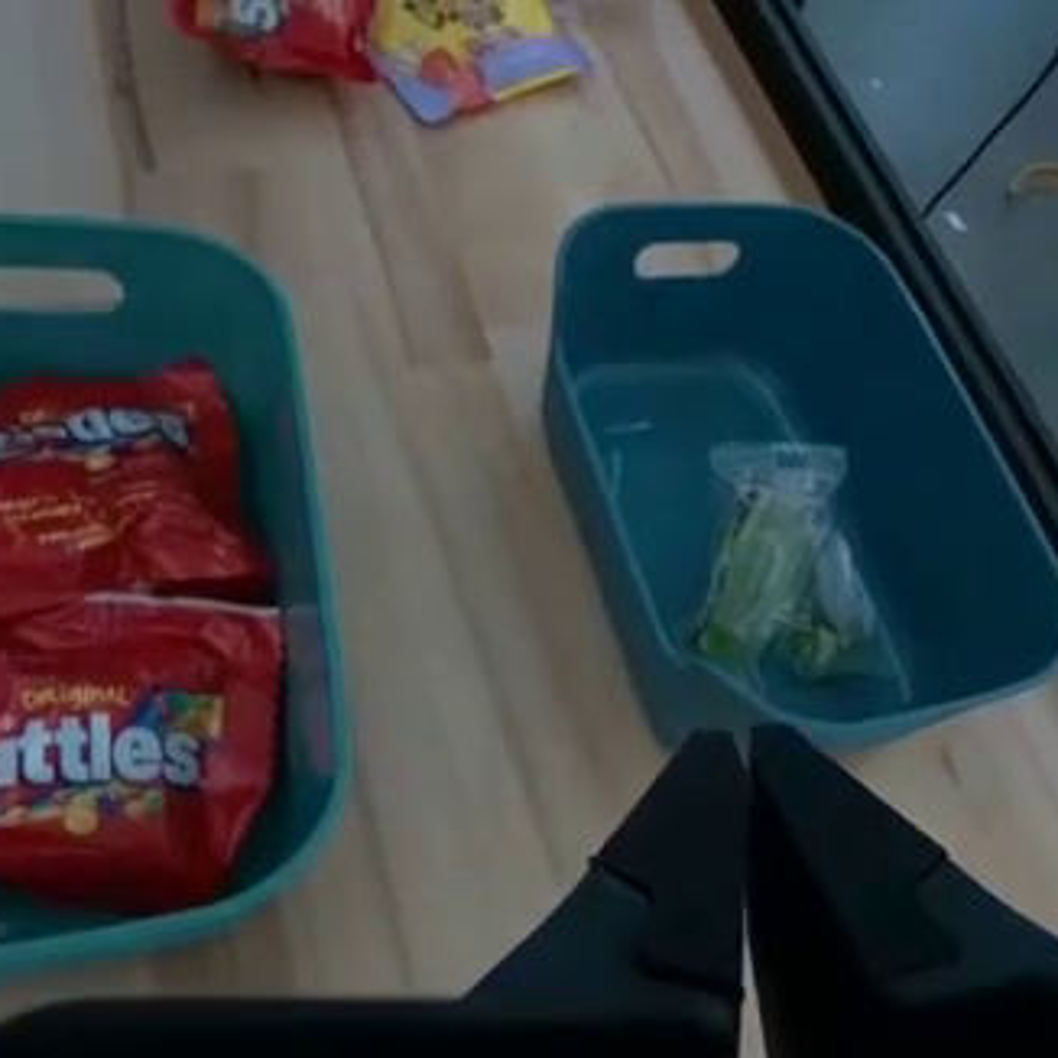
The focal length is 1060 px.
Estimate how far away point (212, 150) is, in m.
0.329
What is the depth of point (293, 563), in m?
0.230
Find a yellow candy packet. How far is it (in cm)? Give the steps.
Position in the image: (462, 50)
Opposite edges: (374, 61), (585, 61)
Apparent size = 585 - 374 = 211 px
True size: about 8.1 cm
Depth = focal length * true size / apparent size = 1060 * 8.1 / 211 = 40.7 cm
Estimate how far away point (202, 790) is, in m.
0.209
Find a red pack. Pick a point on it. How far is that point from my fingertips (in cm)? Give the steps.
Where the fingertips would meet: pixel (718, 770), depth: about 10.9 cm
Red pack: pixel (60, 735), depth: about 20.2 cm
Ahead = object depth - fingertip depth = 20.2 - 10.9 = 9.3 cm
Right of the fingertips: about -11.8 cm
Down from the fingertips: about 0.9 cm
Distance = sqrt(ahead^2 + right^2 + down^2) = sqrt(9.3^2 + (-11.8)^2 + 0.9^2) = 15.1 cm
